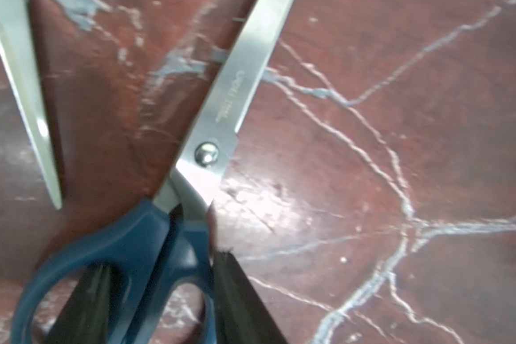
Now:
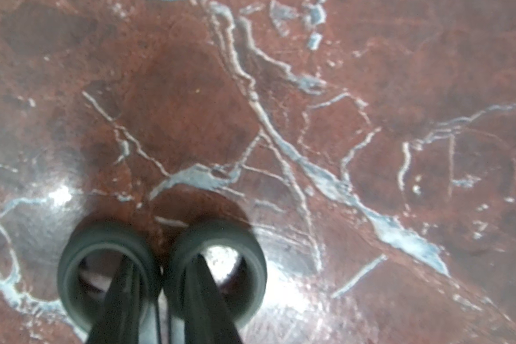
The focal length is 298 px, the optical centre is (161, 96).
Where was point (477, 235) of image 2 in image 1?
out of view
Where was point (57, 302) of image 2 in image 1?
out of view
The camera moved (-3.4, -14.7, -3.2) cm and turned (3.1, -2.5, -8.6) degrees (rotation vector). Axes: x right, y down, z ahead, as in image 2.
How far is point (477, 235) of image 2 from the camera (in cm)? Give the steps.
Same point in image 1: out of view, so can't triangulate
Estimated depth ≈ 9.7 cm
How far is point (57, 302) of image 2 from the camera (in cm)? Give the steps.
Same point in image 1: out of view, so can't triangulate
Estimated depth ≈ 9.9 cm
